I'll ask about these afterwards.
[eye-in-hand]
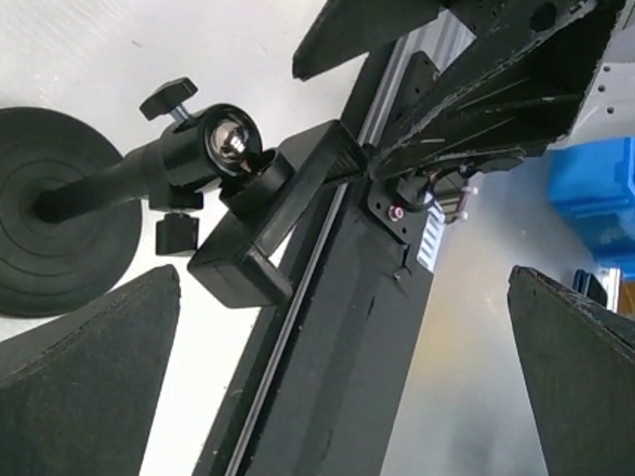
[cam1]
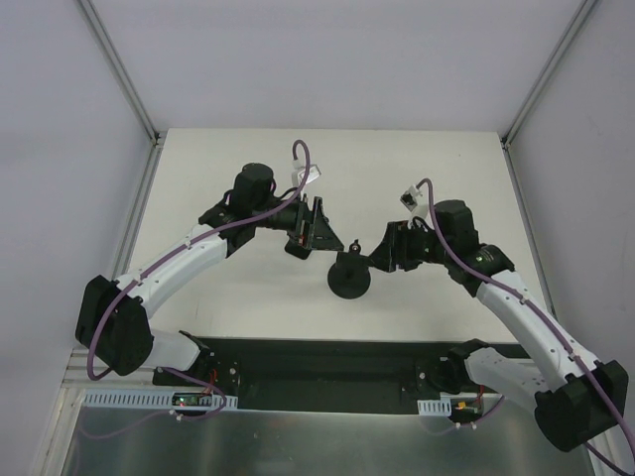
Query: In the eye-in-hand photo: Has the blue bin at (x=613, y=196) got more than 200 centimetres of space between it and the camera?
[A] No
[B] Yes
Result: A
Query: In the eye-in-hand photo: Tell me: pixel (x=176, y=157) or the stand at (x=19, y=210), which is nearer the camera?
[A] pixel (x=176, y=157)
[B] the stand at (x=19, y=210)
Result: A
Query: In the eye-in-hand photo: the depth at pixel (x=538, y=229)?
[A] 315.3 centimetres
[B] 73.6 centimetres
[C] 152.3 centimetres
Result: B
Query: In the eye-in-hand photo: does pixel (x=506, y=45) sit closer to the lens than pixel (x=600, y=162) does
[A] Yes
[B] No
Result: A
